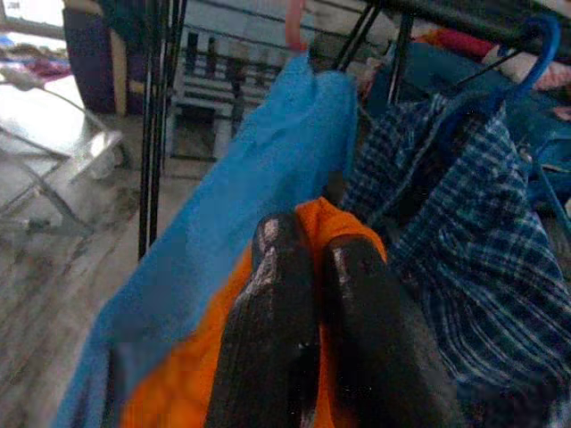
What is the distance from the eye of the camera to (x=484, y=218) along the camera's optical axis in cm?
31.6

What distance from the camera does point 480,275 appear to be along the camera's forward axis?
0.312m

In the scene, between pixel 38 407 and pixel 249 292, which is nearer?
pixel 249 292

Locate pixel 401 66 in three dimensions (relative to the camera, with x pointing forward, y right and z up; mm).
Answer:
(861, 266, 350)

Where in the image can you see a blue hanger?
[551, 46]

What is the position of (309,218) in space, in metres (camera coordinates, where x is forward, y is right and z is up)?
(0.094, 0.005, -0.001)

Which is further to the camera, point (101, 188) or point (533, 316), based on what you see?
point (101, 188)

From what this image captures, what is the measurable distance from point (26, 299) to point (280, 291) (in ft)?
3.358

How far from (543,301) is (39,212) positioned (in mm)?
1209

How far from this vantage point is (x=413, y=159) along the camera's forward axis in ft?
1.284

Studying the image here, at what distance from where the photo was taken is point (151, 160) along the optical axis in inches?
29.74

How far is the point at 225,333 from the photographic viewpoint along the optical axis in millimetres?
65

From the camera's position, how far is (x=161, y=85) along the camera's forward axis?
69.3 cm

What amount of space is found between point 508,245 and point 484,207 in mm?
38

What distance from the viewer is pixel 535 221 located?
0.290m

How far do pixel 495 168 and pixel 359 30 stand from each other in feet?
2.847

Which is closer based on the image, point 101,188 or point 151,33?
point 151,33

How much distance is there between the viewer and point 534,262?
11.15 inches
